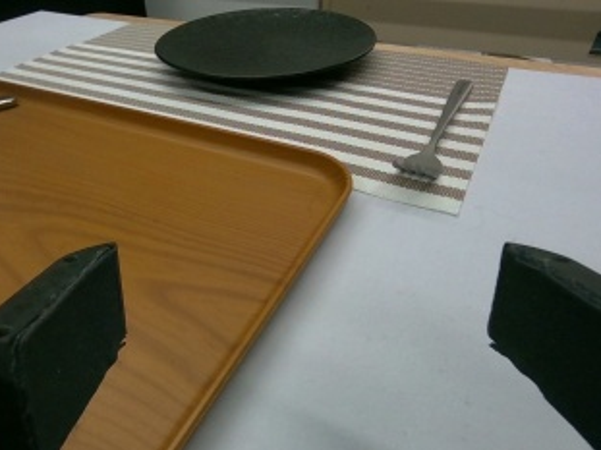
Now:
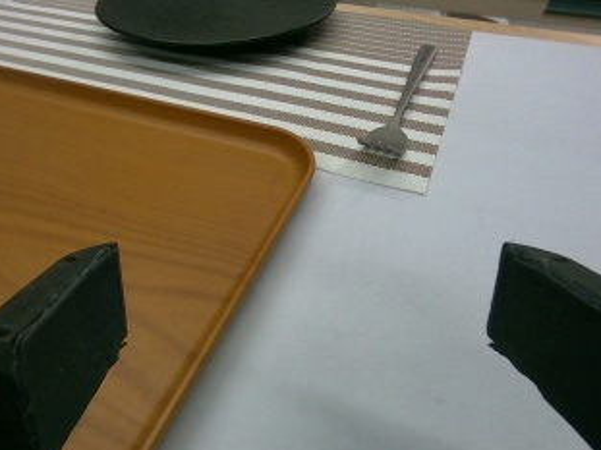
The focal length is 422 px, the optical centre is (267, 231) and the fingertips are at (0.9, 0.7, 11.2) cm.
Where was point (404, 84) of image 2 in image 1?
[439, 116]
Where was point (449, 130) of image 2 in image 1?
[483, 157]
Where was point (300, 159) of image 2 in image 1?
[338, 180]
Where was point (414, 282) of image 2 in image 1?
[444, 295]
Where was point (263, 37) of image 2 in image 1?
[306, 72]
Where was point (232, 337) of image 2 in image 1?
[271, 335]
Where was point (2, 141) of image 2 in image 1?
[70, 159]
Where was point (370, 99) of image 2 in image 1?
[406, 129]
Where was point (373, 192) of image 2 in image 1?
[408, 212]
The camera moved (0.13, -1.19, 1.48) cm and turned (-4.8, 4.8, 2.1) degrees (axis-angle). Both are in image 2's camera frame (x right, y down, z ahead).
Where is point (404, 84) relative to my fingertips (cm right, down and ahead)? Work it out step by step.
Match in image 1: (439, 116)
Lens distortion: small
With the camera's turn undone = (439, 116) rotated by (4.8, -4.8, -2.1) degrees = (398, 75)
Shift in y = 75 − 84 = -9 px, too small to triangulate
Depth by eye ≈ 29.5 cm
Right of the camera = (x − centre x) × depth ÷ focal length = (404 − 267) × 29.5 ÷ 422 = 9.6 cm
Down from the camera = (y − centre y) × depth ÷ focal length = (84 − 231) × 29.5 ÷ 422 = -10.3 cm
Offset = (right, down, depth) − fingertips = (9.6, -10.3, 29.5) − (0.9, 0.7, 11.2) = (8.7, -11.0, 18.3) cm
Is that point where the fingertips would close? no
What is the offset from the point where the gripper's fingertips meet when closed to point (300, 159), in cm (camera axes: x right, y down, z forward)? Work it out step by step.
Match in image 1: (338, 180)
Lens distortion: small
With the camera's turn undone = (338, 180) rotated by (4.8, -4.8, -2.1) degrees = (300, 142)
Shift in y = 142 − 159 = -17 px
Pixels from centre = 142 − 231 = -89 px
Depth = (focal length × move down − pixels from centre × move ahead) ÷ shift = (422 × (-1.19) − (-89) × 1.48) ÷ (-17) = (-502.18 − (-131.72)) ÷ (-17) = -370.46 ÷ (-17) = 21.8 cm
Right of the camera = (x − centre x) × depth ÷ focal length = (300 − 267) × 21.8 ÷ 422 = 1.7 cm
Down from the camera = (y − centre y) × depth ÷ focal length = (159 − 231) × 21.8 ÷ 422 = -3.7 cm
Offset = (right, down, depth) − fingertips = (1.7, -3.7, 21.8) − (0.9, 0.7, 11.2) = (0.8, -4.4, 10.6) cm
Is that point where the fingertips would close? no
